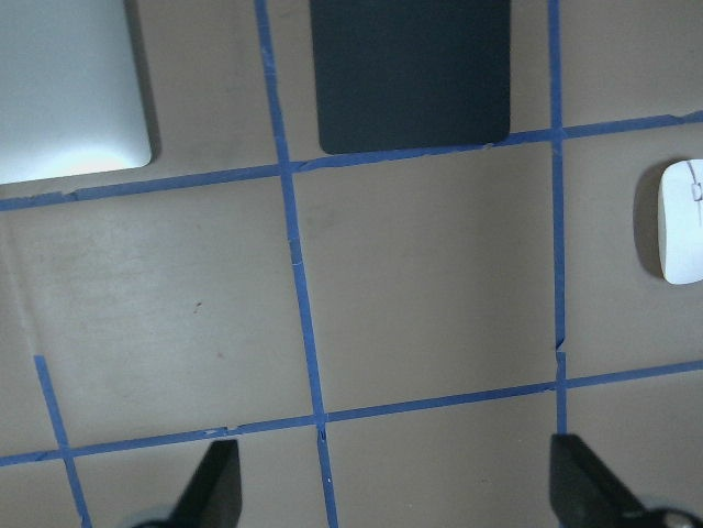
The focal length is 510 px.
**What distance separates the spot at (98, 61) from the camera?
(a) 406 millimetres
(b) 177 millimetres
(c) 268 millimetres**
a

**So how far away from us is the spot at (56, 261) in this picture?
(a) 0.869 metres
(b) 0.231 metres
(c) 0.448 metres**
c

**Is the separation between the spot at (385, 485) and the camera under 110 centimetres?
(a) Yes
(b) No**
a

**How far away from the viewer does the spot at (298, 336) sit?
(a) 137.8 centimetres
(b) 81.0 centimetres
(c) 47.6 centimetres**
c

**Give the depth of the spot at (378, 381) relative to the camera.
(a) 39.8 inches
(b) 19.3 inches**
b

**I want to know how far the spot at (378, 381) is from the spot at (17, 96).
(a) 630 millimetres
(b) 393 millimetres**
b

